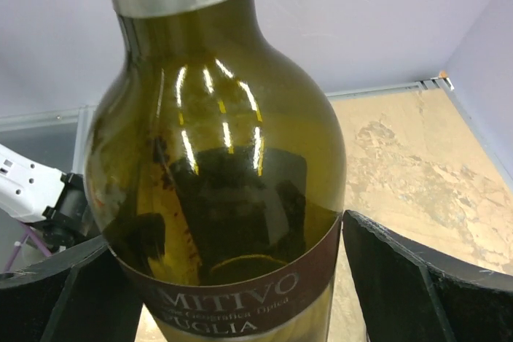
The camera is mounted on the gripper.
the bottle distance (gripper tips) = 8.2 cm
